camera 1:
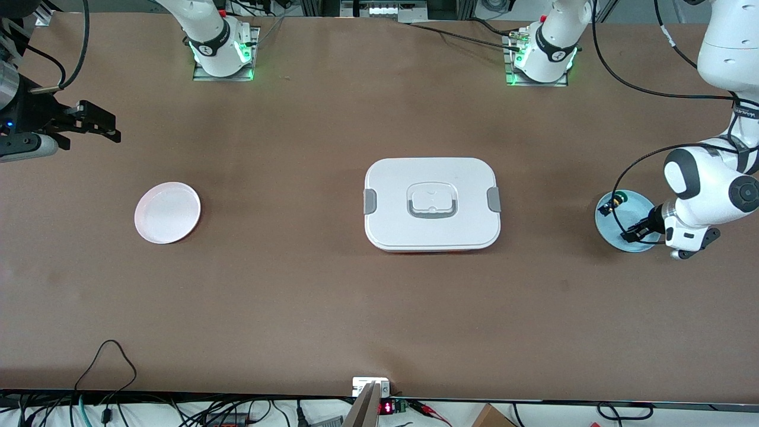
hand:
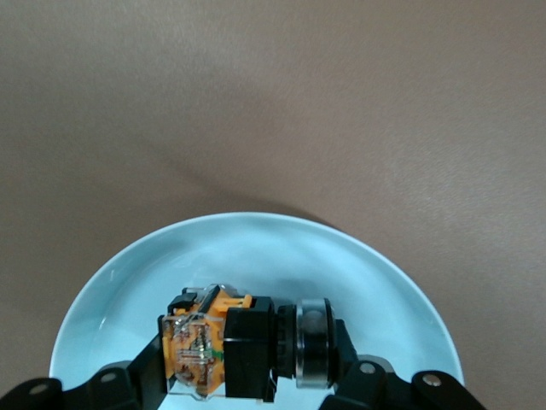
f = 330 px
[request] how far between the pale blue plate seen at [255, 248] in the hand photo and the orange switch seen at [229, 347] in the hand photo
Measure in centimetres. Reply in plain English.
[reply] Close to 4.4cm.
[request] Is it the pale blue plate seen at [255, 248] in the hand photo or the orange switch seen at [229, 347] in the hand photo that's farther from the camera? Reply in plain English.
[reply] I think the pale blue plate.
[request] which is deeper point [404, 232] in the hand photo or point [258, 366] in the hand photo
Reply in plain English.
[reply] The farther one is point [404, 232] in the hand photo.
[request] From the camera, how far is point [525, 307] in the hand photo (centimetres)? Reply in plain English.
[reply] Estimated at 15.1cm.
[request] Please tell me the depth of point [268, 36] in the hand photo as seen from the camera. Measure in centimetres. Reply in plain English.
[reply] 13.8cm.
